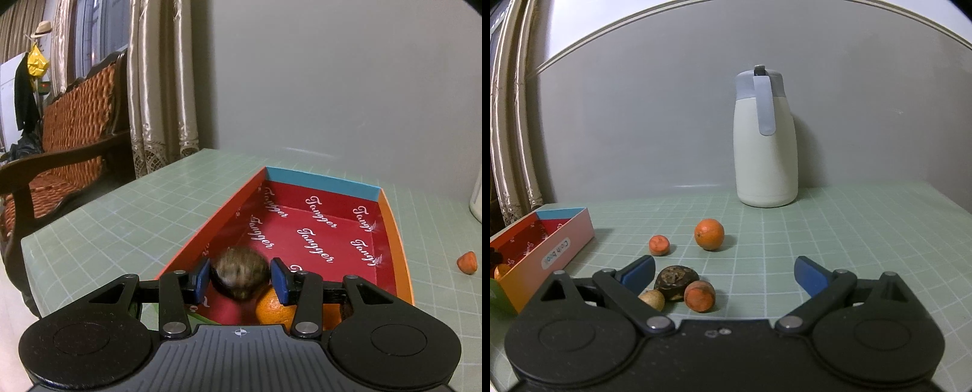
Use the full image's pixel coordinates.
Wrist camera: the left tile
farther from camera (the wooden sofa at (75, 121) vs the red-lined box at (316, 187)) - the wooden sofa
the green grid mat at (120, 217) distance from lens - 0.30 meters
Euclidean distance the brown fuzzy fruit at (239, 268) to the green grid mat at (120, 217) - 0.25 meters
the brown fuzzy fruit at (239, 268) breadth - 0.04 meters
